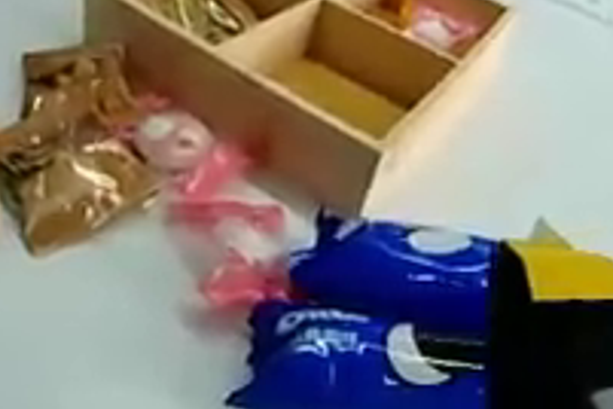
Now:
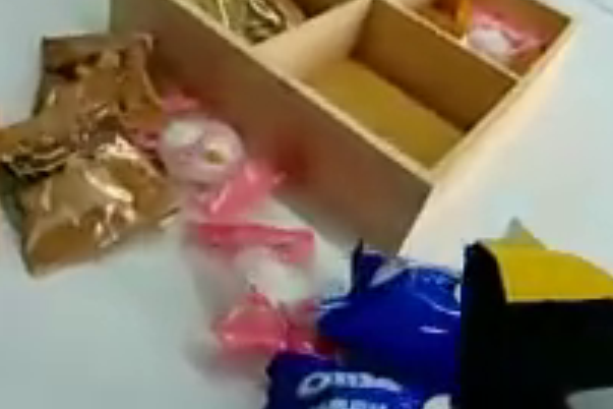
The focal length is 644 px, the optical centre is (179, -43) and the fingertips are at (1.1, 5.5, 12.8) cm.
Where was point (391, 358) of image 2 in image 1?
[360, 298]
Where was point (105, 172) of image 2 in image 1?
[90, 162]
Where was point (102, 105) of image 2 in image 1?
[82, 107]
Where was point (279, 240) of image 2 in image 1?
[252, 213]
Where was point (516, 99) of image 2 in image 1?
[455, 79]
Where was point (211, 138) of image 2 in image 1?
[184, 129]
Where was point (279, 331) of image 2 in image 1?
[256, 284]
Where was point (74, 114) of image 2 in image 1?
[58, 115]
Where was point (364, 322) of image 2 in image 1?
[331, 269]
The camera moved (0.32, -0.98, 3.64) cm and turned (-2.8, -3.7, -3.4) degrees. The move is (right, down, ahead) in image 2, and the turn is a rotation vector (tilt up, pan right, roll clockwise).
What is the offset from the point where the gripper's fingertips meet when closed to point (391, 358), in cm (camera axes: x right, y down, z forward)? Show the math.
Same point in image 1: (360, 298)
Lens distortion: too large to triangulate
Depth ~ 16.8 cm
Right of the camera ~ 6.8 cm
Down from the camera ~ 12.8 cm
Offset = (right, down, depth) - fingertips = (6.8, 12.8, 16.8) - (1.1, 5.5, 12.8) = (5.7, 7.3, 4.0) cm
Between the fingers? no
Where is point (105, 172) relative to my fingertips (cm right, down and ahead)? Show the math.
Same point in image 1: (90, 162)
Lens distortion: small
Without the rotation = (90, 162) rotated by (2.8, 3.7, 3.4) degrees = (122, 122)
Shift in y = 122 - 172 = -50 px
Pixels from centre = 122 - (-43) = 165 px
Depth = (focal length * move down - pixels from centre * move ahead) / shift = (644 * (-0.98) - 165 * 3.64) / (-50) = (-631.12 - 600.6) / (-50) = -1231.72 / (-50) = 24.6 cm
Right of the camera ~ -3.0 cm
Down from the camera ~ 8.6 cm
Offset = (right, down, depth) - fingertips = (-3.0, 8.6, 24.6) - (1.1, 5.5, 12.8) = (-4.1, 3.1, 11.8) cm
Between the fingers? no
